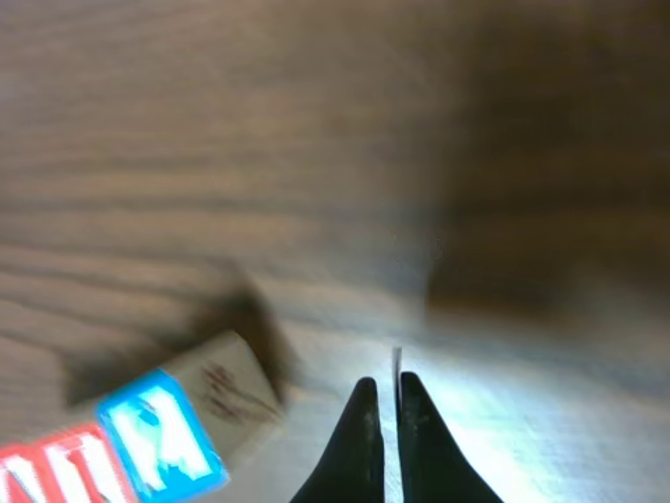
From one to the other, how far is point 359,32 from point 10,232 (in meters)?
0.146

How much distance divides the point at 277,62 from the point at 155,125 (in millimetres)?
45

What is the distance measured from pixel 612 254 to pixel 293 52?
9.6cm

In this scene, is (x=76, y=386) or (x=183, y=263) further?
(x=76, y=386)

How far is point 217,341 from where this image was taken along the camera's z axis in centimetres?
14.5

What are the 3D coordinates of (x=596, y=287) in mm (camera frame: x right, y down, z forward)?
(62, 8, 101)

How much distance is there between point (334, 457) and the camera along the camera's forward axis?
0.065 meters

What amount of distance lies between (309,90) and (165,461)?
103mm

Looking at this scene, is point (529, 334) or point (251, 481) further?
point (251, 481)

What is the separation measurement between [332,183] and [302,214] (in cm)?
1.3

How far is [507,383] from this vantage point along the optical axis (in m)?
0.112

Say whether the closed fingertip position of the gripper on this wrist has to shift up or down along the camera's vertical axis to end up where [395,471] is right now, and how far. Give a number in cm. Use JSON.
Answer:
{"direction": "down", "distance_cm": 2.8}

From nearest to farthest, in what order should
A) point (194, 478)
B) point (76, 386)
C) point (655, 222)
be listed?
1. point (655, 222)
2. point (194, 478)
3. point (76, 386)

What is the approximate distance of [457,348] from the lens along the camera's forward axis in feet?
0.381

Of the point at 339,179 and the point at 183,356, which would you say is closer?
the point at 339,179

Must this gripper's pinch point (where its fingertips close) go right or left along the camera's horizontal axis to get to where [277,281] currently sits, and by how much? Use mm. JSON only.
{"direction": "left", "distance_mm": 25}

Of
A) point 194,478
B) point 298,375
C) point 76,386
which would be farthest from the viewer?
point 76,386

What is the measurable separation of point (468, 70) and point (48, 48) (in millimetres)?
138

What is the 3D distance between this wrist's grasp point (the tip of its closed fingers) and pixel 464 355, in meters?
0.034

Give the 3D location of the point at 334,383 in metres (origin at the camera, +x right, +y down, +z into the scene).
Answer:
(0.000, 0.038, 0.131)

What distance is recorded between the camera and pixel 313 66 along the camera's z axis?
0.122m

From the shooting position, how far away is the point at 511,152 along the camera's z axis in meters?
0.105

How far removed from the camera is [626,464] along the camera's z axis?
10.3 cm

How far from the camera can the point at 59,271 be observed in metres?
0.168

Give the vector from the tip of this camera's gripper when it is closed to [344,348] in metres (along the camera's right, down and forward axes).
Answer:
(-0.006, -0.007, 0.034)

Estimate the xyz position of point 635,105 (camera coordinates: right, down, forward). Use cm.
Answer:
(6.6, -3.2, 9.3)

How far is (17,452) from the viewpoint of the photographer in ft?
0.458
